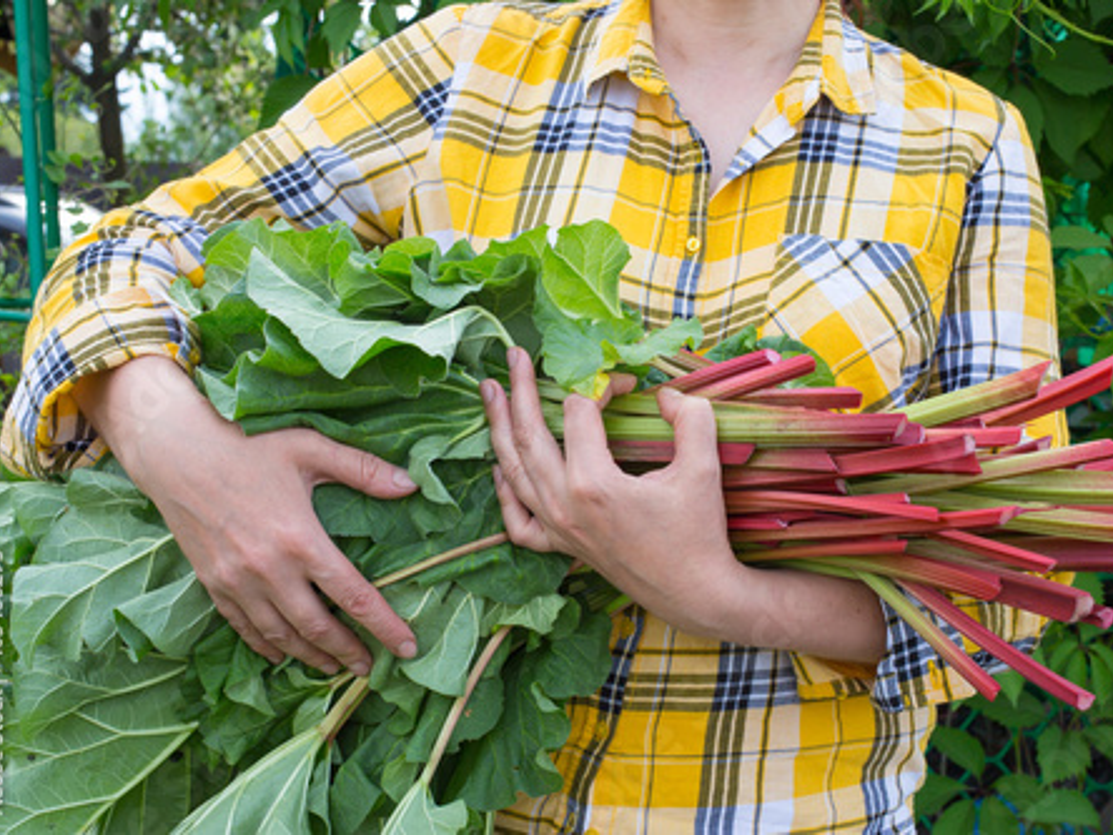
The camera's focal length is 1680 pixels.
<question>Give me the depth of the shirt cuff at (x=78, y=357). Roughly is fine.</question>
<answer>88 cm</answer>
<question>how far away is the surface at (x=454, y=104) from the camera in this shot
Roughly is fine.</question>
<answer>99 cm</answer>
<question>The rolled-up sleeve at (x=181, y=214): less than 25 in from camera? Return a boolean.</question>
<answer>false</answer>
